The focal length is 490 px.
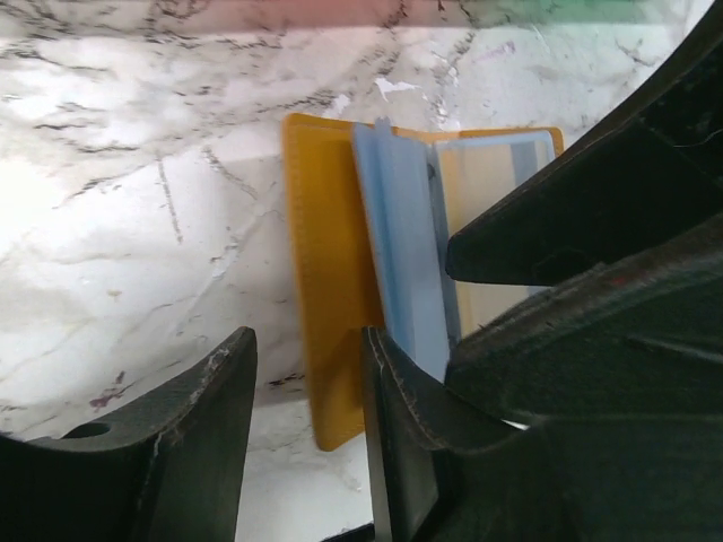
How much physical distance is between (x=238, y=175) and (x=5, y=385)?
3.96 inches

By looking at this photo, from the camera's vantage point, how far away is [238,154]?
0.570 feet

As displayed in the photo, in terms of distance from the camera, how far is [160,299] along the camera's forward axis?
0.16 metres

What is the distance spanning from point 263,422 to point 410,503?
12.4cm

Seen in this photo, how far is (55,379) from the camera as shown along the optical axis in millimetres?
149

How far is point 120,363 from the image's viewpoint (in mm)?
157

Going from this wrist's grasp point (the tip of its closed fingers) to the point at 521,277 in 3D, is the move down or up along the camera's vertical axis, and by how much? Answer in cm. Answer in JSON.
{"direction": "up", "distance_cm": 1.9}

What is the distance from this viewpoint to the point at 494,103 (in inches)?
8.80

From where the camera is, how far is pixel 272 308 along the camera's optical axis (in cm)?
18.0

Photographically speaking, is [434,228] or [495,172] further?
[495,172]

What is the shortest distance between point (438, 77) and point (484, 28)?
3.5cm

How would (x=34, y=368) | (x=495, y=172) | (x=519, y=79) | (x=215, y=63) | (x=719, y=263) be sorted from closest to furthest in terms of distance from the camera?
(x=719, y=263)
(x=34, y=368)
(x=215, y=63)
(x=495, y=172)
(x=519, y=79)

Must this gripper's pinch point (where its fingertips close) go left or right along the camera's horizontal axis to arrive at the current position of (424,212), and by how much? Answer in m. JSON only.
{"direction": "right", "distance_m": 0.038}

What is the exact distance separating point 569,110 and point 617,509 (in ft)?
0.81

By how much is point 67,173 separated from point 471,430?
0.476 feet

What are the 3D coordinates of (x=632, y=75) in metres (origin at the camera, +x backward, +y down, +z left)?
(-0.263, -0.102, -0.141)

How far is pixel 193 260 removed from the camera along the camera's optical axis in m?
0.17

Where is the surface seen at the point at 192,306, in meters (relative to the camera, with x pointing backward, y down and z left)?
(-0.167, 0.012, 0.059)

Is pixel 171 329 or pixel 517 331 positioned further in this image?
pixel 171 329

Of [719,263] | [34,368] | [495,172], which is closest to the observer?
[719,263]

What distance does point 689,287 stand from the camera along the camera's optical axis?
0.08m

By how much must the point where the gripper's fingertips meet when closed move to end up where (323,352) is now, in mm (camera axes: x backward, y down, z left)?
(-1, 4, -4)

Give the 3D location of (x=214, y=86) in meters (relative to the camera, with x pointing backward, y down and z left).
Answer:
(-0.170, -0.065, 0.052)

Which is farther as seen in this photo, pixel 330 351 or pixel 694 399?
pixel 330 351

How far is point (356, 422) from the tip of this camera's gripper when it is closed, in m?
0.04

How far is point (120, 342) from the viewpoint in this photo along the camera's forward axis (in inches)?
6.19

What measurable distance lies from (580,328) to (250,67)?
0.14 m
